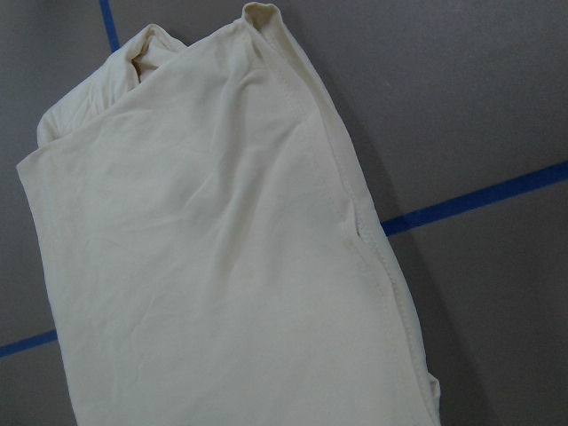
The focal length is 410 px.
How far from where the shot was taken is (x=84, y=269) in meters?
0.36

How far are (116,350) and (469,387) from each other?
0.27 m

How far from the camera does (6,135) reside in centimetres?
42.4

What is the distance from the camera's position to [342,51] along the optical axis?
0.28 m

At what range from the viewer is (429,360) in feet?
0.84

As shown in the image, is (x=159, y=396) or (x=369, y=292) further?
(x=159, y=396)

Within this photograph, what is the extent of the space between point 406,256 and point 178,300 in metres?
0.17

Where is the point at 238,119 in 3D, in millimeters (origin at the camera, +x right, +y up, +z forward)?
(-36, 71, 313)

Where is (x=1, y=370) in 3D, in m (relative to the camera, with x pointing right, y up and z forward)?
(-0.287, -0.161, 0.413)

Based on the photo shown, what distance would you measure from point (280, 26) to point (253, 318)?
215 millimetres

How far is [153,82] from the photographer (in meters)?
0.34

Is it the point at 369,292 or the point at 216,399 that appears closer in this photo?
the point at 369,292

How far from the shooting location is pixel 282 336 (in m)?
0.29

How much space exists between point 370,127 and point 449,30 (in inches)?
2.98

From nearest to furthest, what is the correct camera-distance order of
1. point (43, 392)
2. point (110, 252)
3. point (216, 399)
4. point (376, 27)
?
1. point (376, 27)
2. point (216, 399)
3. point (110, 252)
4. point (43, 392)

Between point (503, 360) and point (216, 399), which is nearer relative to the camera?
point (503, 360)

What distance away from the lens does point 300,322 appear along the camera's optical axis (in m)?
0.29

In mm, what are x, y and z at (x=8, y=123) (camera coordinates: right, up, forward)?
(-287, 91, 424)

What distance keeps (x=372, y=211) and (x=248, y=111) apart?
0.12 meters

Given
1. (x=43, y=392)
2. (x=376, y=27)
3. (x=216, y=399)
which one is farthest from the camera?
(x=43, y=392)

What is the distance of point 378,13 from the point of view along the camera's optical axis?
27.6 cm

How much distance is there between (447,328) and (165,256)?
21.1cm

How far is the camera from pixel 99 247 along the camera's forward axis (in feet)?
1.16
